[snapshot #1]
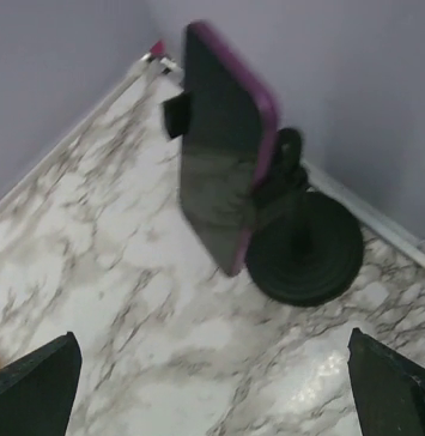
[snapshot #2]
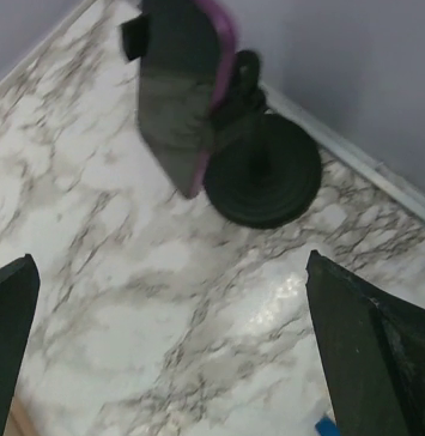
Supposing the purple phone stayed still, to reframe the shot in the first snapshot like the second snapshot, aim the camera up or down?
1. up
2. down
2

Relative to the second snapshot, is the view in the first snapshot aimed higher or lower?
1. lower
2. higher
2

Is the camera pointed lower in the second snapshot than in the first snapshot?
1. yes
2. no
1

